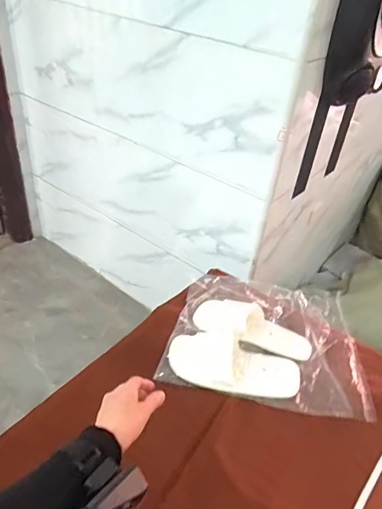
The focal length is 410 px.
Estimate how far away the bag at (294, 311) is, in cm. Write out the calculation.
Edges: (153, 374), (376, 417)
Physical span ≈ 43.3 cm
Span in the image = sqrt((376 - 153)^2 + (417 - 374)^2) = 227 px
Depth = focal length * physical span / span in the image = 410 * 43.3 / 227 = 78.2 cm
